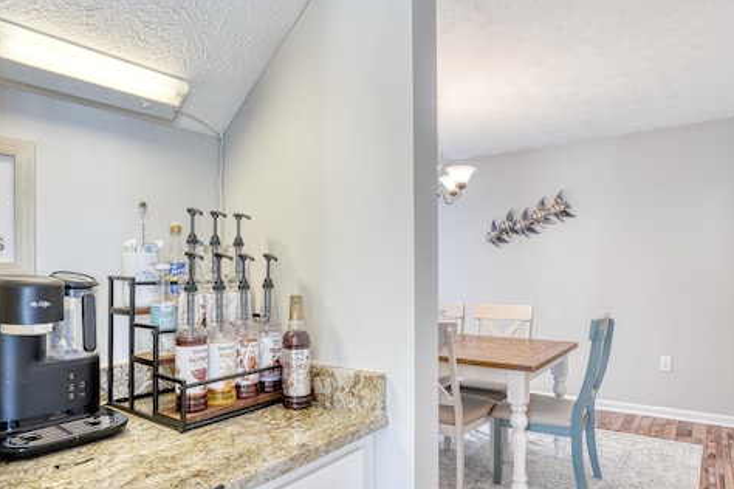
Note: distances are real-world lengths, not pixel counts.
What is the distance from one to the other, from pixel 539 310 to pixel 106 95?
3.91 metres

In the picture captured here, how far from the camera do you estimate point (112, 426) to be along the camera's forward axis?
1.02m

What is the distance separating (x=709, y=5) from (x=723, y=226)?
2.08m

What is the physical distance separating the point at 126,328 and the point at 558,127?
3500mm

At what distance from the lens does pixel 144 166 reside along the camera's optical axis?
4.71 feet

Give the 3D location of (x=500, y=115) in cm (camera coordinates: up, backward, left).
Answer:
(95, -353, -99)

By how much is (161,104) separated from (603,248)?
3.73 m

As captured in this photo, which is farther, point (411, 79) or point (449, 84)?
point (449, 84)

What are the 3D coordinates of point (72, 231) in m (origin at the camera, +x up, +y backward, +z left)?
(0.03, -1.26, 0.78)

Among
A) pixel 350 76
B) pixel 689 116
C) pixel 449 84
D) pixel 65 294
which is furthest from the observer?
pixel 689 116

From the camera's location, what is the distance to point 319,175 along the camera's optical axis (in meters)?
1.36

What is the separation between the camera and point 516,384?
229 centimetres

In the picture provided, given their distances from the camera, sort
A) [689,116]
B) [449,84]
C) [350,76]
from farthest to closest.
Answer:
[689,116] → [449,84] → [350,76]

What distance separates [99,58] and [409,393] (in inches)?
46.5

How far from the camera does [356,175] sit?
4.18ft

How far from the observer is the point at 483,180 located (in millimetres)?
4686

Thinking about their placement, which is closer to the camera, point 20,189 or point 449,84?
point 20,189

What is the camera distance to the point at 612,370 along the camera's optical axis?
3.94 meters

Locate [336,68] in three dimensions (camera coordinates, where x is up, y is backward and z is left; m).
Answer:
(0.49, -1.34, 0.08)

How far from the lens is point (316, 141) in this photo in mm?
1373

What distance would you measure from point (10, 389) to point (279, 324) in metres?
0.66

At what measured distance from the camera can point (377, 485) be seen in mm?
1182
